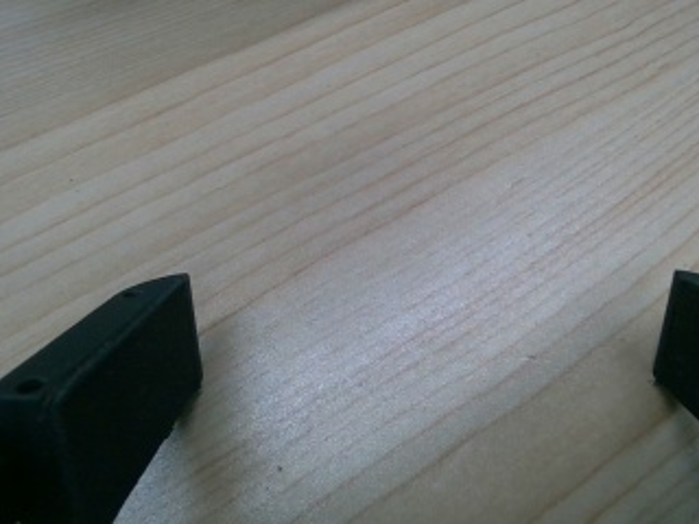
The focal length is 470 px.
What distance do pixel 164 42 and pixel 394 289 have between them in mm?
96

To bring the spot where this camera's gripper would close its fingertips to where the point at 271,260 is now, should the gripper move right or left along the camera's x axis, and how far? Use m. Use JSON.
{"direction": "left", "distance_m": 0.033}

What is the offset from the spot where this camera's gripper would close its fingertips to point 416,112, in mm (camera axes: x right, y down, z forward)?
(0, -44, 5)

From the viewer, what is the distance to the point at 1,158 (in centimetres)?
11.4

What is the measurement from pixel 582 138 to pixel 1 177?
13.7 centimetres

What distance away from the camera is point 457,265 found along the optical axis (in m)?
0.10

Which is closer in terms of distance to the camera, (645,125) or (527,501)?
(527,501)

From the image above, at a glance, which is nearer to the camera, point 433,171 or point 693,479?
point 693,479

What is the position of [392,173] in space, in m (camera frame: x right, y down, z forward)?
(0.010, -0.020, 0.109)

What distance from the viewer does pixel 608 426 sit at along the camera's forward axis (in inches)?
3.17

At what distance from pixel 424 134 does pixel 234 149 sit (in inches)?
1.79

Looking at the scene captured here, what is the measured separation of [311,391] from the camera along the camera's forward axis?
87 mm

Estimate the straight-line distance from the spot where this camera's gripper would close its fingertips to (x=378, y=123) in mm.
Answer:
42

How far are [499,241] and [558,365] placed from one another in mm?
28

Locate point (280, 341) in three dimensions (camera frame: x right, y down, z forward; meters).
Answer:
(-0.013, 0.015, 0.092)

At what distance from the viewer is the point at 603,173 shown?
107 millimetres

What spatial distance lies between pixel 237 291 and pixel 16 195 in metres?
0.06

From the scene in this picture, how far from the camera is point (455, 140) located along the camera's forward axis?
11.3 centimetres

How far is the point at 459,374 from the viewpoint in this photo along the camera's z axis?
0.285 feet

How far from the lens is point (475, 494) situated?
0.253 ft

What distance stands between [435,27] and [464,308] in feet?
0.28

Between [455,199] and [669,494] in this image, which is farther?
[455,199]

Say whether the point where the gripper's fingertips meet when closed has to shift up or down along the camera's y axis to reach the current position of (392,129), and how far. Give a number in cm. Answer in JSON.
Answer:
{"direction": "up", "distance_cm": 3.9}

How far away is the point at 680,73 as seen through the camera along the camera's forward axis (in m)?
0.12

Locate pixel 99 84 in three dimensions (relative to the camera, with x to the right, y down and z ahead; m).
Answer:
(-0.064, -0.046, 0.125)
